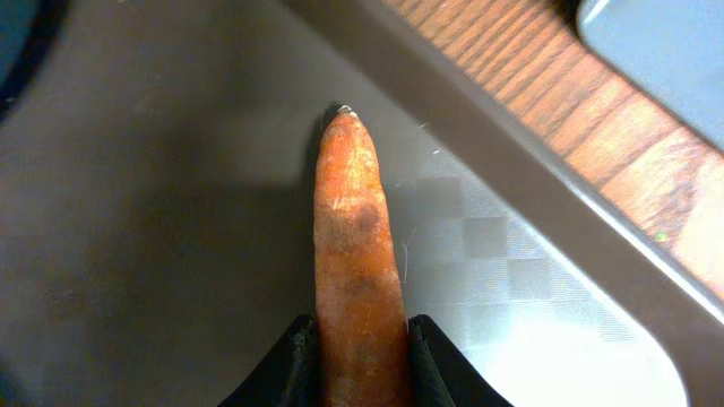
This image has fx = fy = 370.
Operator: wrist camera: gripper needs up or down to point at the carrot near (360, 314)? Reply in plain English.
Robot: In my own camera frame, to point at the carrot near (360, 314) I have to go up.
